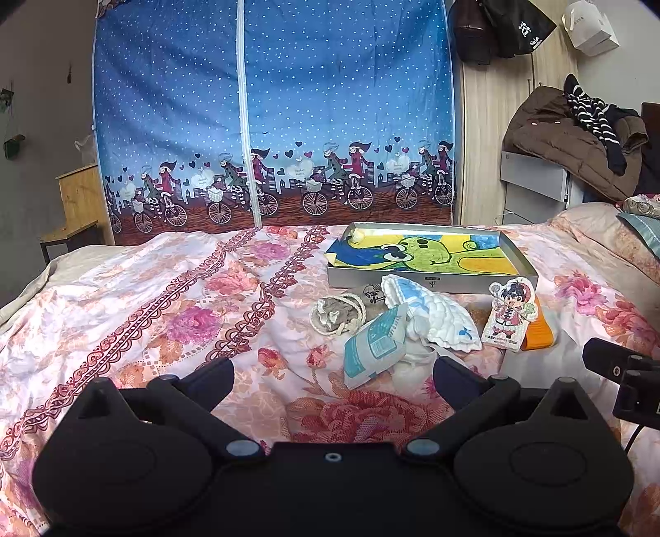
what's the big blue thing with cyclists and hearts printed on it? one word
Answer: curtain
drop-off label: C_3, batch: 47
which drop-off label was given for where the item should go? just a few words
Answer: drop-off label C_3
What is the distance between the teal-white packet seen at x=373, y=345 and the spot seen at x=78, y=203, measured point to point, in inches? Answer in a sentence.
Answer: It comes to 76.5 inches.
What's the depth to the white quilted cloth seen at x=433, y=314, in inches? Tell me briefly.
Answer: Roughly 14.2 inches from the viewpoint.
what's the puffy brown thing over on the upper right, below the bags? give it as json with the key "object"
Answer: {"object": "jacket"}
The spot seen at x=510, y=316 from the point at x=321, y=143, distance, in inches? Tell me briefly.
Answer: ~39.4 inches
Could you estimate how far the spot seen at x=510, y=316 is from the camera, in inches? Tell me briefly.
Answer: Roughly 13.7 inches.
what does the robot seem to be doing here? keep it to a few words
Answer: tidying items on a bed
